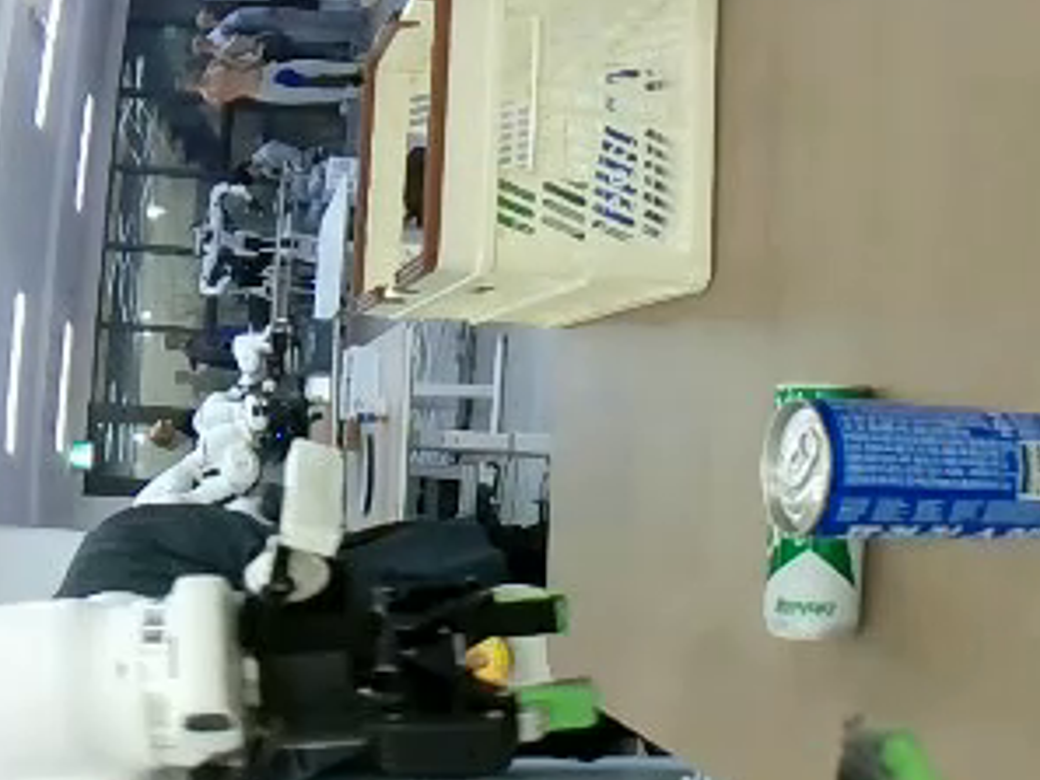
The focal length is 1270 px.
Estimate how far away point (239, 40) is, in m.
4.97
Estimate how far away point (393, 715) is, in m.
0.61
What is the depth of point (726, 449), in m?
0.84
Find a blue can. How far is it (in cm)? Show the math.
Pixel: (943, 470)
Edges: (933, 407), (933, 536)
Size in the image = 536 - 407 = 129 px
Actual size ≈ 4.9 cm
Depth = focal length · actual size / size in the image = 1270 · 4.9 / 129 = 48.2 cm
